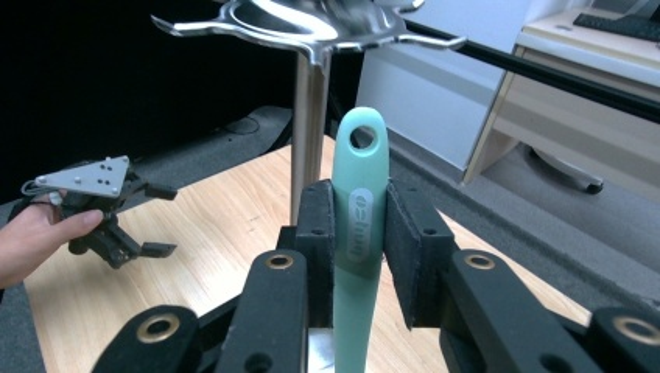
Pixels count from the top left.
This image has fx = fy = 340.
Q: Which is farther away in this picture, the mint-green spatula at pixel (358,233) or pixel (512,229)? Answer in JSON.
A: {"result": "pixel (512,229)"}
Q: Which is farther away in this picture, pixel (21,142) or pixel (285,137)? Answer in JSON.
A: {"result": "pixel (285,137)"}
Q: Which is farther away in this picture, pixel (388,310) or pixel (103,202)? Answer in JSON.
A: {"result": "pixel (388,310)"}
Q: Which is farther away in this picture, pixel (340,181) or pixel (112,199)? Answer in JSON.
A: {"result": "pixel (112,199)"}
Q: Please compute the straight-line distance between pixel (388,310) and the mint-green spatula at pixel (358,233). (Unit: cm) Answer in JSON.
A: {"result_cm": 40.6}
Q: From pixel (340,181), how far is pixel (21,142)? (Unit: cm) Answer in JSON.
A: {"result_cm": 165.3}
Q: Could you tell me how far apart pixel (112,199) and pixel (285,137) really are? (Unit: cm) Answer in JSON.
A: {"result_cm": 136.2}
